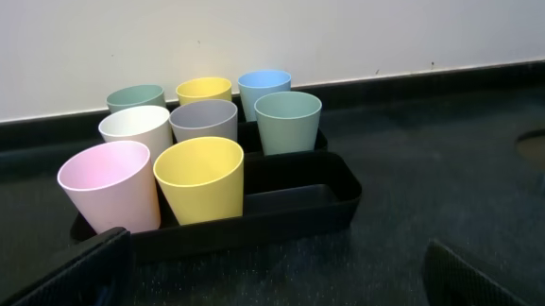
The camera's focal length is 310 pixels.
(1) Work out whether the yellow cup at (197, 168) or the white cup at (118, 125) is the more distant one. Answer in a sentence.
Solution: As for the yellow cup at (197, 168) and the white cup at (118, 125), the farther away is the white cup.
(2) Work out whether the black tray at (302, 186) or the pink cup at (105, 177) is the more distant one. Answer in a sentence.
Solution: As for the black tray at (302, 186) and the pink cup at (105, 177), the farther away is the black tray.
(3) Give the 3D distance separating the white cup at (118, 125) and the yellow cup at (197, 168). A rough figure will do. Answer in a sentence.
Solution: The straight-line distance between the white cup at (118, 125) and the yellow cup at (197, 168) is 130 millimetres.
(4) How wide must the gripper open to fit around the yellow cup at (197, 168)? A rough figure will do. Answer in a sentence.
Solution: The yellow cup at (197, 168) has a width of 64 millimetres.
